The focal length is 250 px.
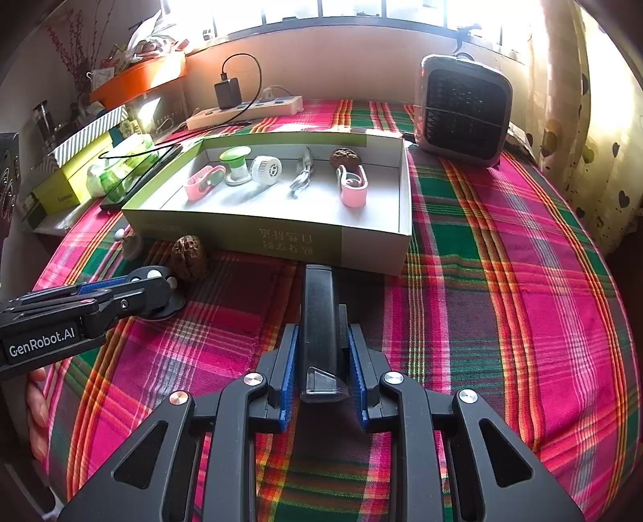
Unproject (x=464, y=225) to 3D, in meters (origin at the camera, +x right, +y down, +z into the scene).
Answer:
(0.120, -0.037, 0.178)

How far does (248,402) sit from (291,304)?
79mm

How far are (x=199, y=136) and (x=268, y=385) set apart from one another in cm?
47.4

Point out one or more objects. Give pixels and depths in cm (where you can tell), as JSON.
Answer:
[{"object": "small black heater", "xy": [462, 109], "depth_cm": 19.6}, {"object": "clear end cap", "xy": [324, 386]}]

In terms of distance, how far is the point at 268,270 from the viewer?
0.161 metres

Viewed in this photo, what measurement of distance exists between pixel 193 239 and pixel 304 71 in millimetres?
531

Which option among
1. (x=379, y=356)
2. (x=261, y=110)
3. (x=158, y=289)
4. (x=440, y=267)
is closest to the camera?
(x=379, y=356)

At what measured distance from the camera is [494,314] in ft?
0.416

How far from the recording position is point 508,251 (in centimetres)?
15.9

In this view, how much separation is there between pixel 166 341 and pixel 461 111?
0.342 m

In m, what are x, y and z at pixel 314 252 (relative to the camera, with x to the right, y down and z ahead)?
(-0.003, -0.010, 0.150)

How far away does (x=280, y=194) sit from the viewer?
21.4 cm

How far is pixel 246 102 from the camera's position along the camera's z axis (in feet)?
1.395

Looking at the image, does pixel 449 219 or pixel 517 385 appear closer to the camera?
pixel 517 385

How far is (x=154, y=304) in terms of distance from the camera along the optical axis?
0.124m

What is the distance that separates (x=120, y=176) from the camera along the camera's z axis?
0.934 feet

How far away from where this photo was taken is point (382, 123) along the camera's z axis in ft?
1.129

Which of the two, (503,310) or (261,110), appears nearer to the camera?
(503,310)
